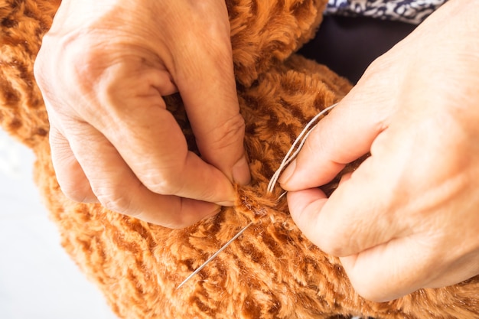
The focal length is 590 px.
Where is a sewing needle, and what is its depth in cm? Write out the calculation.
Position in the image: (214, 255)
Endpoints: (177, 288), (252, 222)
Span in pixels = sqrt((252 - 177)^2 + (288 - 222)^2) = 100 px
True span: about 4.3 cm
Distance from the camera = focal length * true span / span in pixels = 590 * 4.3 / 100 = 25.4 cm
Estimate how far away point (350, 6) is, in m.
0.282
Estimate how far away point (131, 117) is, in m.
0.212
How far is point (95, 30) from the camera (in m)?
0.209
